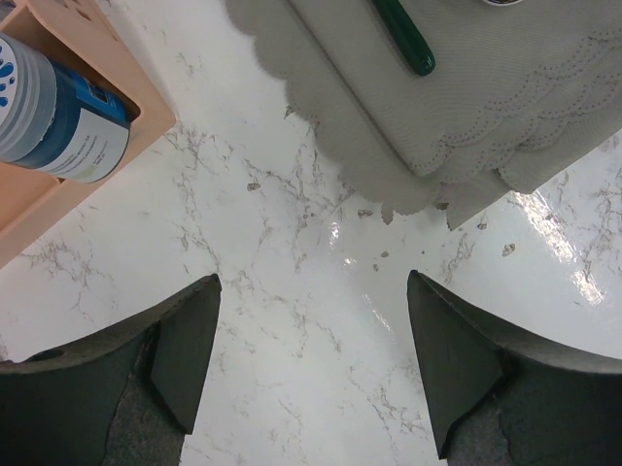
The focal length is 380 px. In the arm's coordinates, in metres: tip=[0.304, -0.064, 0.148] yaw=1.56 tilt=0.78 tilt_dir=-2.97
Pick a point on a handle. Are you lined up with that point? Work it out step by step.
Handle: at (415, 50)
Going straight down, the gripper lands at: (347, 238)
Offset right in the image ≈ 0.045 m
Offset up in the image ≈ 0.123 m
Image right, in the arm's axes = (cos(yaw), sin(yaw)) = (cos(1.56), sin(1.56)) = (0.011, 1.000)
Image up, in the arm's axes = (-sin(yaw), cos(yaw)) = (-1.000, 0.011)
Move = offset right × image right + offset up × image up = 0.045 × (0.011, 1.000) + 0.123 × (-1.000, 0.011) = (-0.123, 0.046) m
Target = tip + move = (0.304, -0.064) + (-0.123, 0.046) = (0.181, -0.018) m
Distance to move = √((-0.123)² + 0.046²) = 0.131 m
Lined up (within 0.02 m)? 0.131 ≥ 0.02, so no
